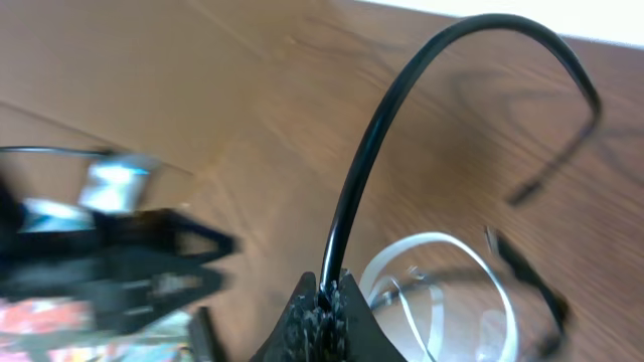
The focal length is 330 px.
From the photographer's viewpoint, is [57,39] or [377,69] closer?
[377,69]

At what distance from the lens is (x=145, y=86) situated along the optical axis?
2.519 ft

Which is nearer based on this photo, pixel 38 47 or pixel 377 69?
pixel 377 69

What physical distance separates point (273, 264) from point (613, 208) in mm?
484

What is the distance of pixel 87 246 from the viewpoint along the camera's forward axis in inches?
10.03

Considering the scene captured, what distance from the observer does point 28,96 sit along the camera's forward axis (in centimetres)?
67.1

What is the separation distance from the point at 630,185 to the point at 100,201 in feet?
1.532

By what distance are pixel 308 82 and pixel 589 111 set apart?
0.494 m

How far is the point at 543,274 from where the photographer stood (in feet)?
1.080

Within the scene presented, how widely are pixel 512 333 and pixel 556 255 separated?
9.1 cm

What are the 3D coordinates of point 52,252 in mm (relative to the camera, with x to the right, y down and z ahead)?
(-211, 58, 256)

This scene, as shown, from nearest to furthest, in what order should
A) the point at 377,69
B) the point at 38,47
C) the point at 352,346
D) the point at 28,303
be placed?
the point at 352,346
the point at 28,303
the point at 377,69
the point at 38,47

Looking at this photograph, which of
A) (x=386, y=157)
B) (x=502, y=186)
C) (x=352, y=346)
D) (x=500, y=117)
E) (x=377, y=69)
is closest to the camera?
(x=352, y=346)

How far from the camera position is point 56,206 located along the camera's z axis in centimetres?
80.6

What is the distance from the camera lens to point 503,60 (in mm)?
428

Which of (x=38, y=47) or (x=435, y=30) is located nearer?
(x=435, y=30)

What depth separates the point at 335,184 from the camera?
0.558 meters

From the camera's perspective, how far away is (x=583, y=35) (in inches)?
14.69

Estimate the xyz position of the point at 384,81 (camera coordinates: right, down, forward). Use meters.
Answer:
(0.113, -0.167, 0.557)

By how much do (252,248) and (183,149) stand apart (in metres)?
0.406

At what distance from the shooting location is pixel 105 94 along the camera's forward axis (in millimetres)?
734

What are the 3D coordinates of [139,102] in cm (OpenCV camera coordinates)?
(-43.1, -18.6, 77.8)

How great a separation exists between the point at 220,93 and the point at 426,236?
2.198 ft
